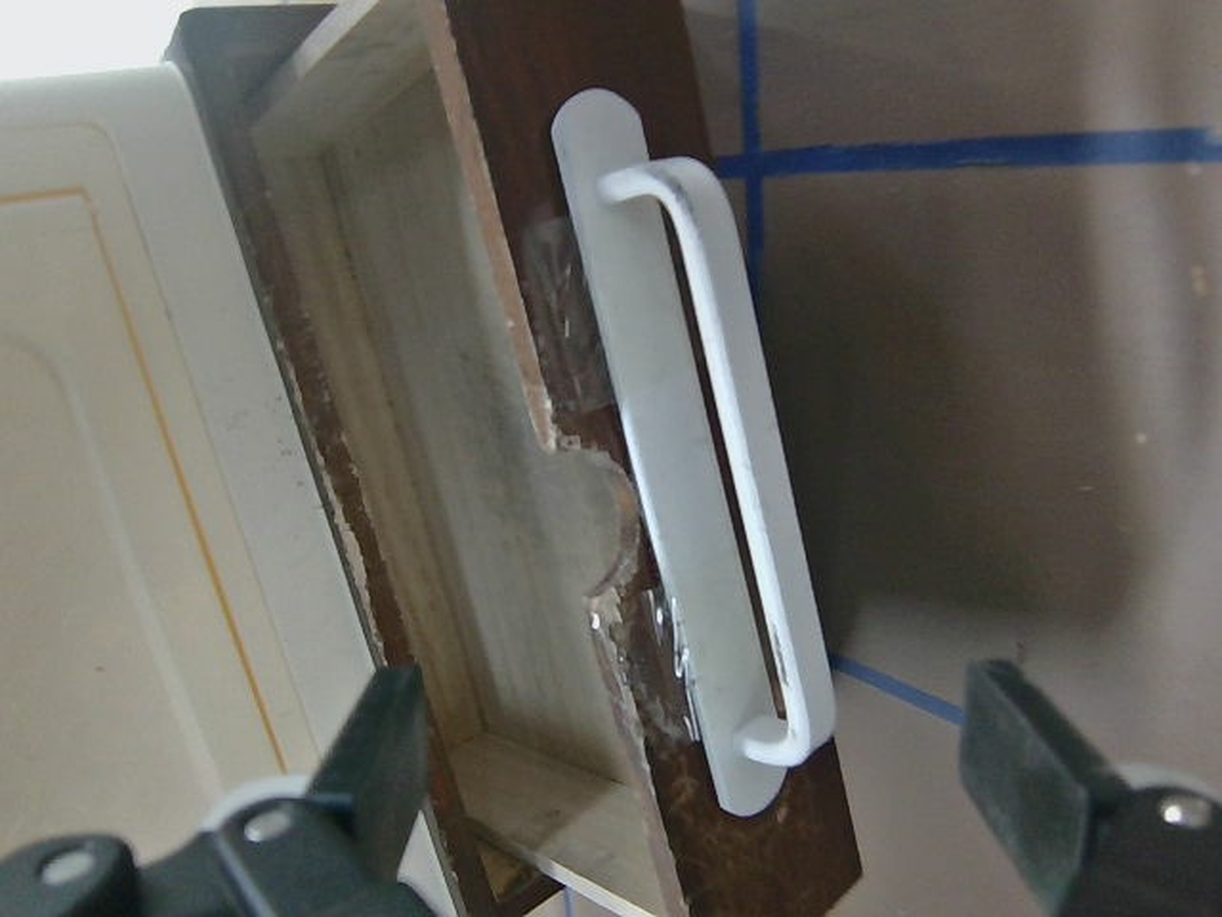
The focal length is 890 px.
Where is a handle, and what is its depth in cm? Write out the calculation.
Location: (608, 172)
Opposite edges: (624, 99), (785, 766)
Apparent span = √((785 − 624)² + (766 − 99)²) = 686 px
Real span ≈ 17.8 cm
Distance = focal length × real span / apparent span = 890 × 17.8 / 686 = 23.1 cm
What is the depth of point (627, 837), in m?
0.34
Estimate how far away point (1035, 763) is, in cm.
11.3
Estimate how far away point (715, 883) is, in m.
0.25
